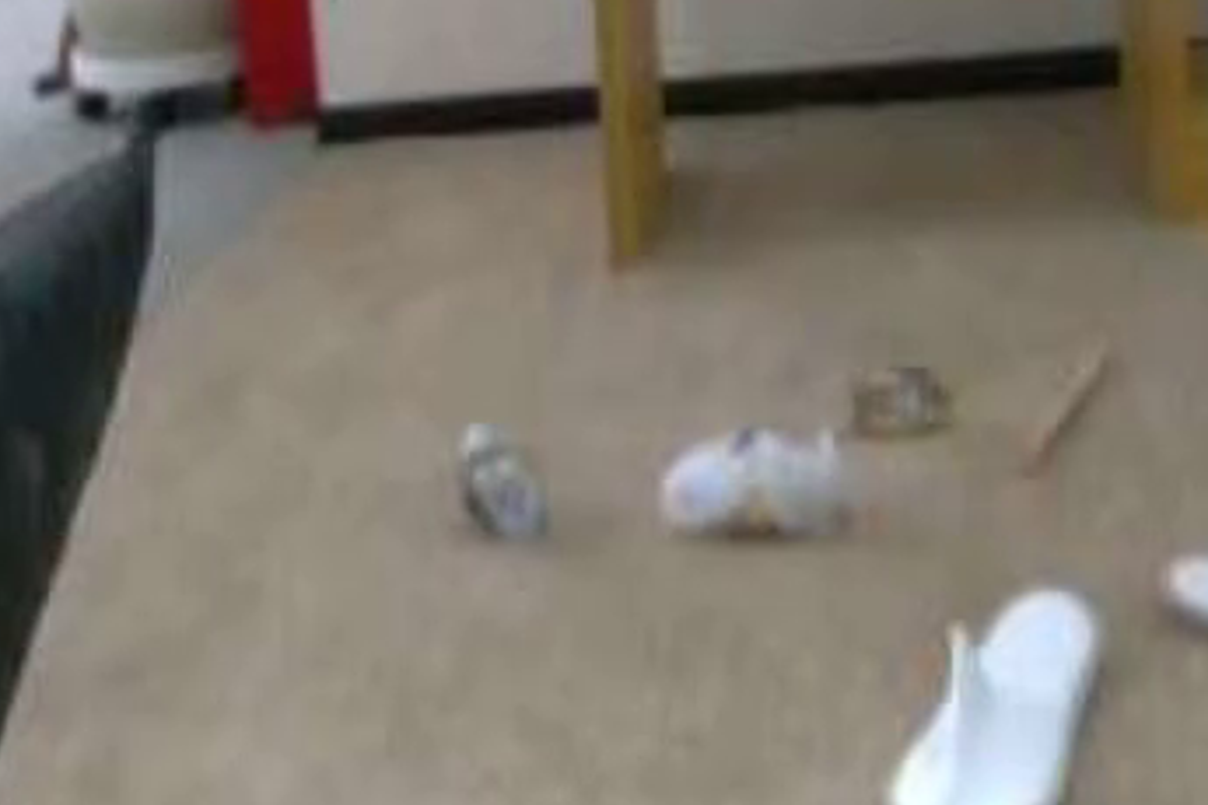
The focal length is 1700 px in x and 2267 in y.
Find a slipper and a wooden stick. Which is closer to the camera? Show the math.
Slipper: pixel (985, 782), depth: about 104.6 cm
Wooden stick: pixel (1090, 372), depth: about 160.2 cm
Depths: 104.6 < 160.2
Closer: slipper
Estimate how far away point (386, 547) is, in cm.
145.3
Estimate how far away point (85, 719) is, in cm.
125.3
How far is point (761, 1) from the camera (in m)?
2.566
